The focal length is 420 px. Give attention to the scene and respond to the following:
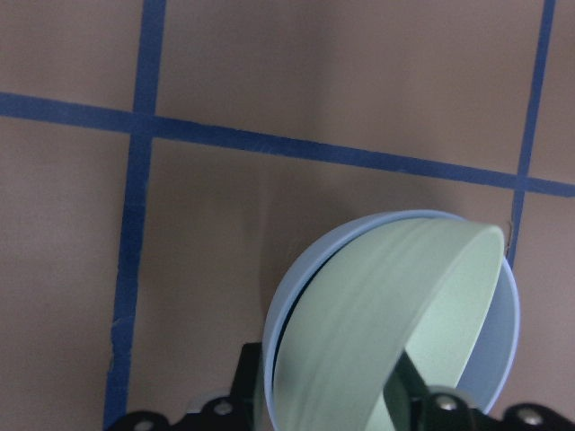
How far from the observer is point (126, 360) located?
0.203 metres

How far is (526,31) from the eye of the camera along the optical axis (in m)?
0.266

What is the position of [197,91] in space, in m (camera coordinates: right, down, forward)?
(-0.044, -0.060, 0.200)

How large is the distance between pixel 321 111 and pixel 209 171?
6.8 centimetres

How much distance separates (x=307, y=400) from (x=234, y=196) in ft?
0.337

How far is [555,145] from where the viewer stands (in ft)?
0.938

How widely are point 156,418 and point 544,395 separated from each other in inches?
12.55

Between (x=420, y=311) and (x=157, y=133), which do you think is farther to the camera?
(x=157, y=133)

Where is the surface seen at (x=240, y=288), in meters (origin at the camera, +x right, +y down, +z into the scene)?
(-0.026, 0.038, 0.219)

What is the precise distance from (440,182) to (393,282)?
12.3cm

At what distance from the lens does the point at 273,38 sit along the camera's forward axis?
21.0 cm

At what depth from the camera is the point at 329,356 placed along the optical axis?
0.157 metres

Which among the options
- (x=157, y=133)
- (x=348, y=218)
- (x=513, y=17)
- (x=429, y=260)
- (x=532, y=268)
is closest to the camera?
(x=429, y=260)

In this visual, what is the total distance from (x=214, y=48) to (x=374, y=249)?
122 mm

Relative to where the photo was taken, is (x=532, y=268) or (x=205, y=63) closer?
(x=205, y=63)

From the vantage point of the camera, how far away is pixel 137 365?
0.674 feet

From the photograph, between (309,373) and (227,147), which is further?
(227,147)

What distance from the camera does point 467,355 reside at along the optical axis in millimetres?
223

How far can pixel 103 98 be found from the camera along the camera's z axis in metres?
0.186

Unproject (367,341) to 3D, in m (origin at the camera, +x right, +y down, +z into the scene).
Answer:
(0.029, 0.046, 0.155)

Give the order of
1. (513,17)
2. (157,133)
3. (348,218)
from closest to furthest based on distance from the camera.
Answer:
(157,133)
(348,218)
(513,17)

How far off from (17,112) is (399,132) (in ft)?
0.624

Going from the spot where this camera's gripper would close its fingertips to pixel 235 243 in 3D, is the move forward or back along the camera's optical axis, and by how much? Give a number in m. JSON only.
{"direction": "forward", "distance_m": 0.055}

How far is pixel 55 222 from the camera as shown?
0.185 meters

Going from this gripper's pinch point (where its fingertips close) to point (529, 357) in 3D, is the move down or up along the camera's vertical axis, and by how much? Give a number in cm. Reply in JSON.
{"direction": "down", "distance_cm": 4.5}

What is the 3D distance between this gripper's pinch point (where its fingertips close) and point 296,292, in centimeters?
3.1

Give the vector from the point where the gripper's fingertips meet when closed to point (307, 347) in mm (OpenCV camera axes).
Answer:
(-6, -7, 1)
